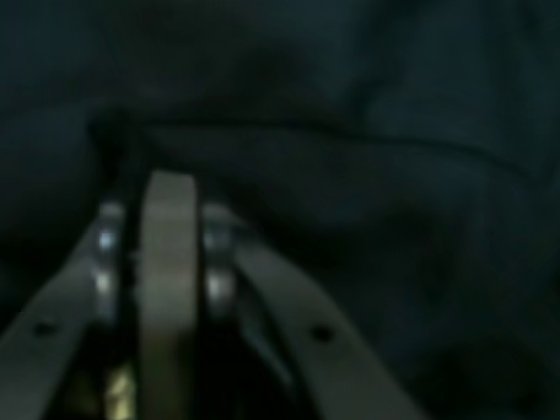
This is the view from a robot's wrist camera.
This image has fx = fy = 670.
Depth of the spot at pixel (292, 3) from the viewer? Approximately 167 millimetres.
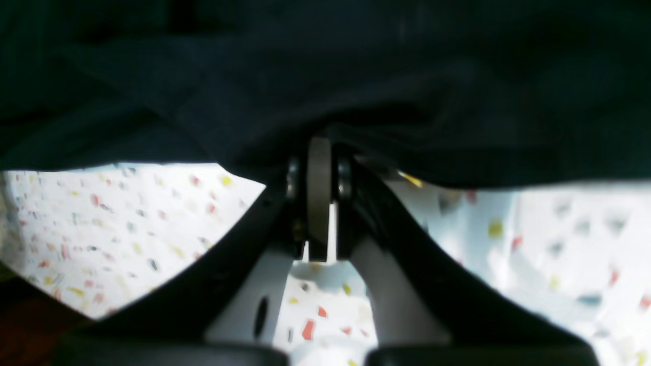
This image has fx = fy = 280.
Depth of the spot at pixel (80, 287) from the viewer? Approximately 322 millimetres.
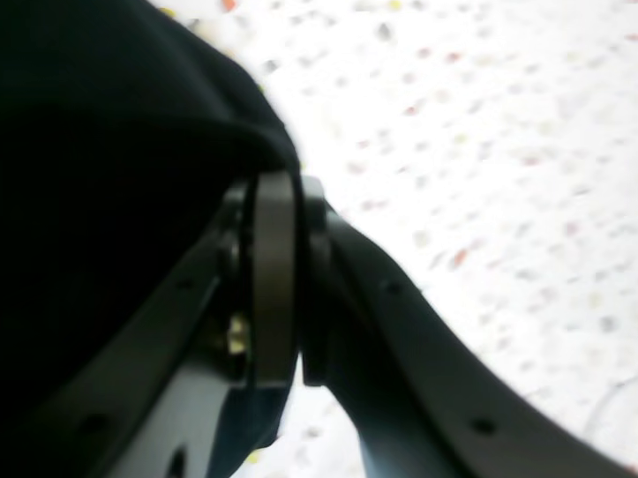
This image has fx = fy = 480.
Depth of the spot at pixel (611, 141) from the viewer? Approximately 418 millimetres.
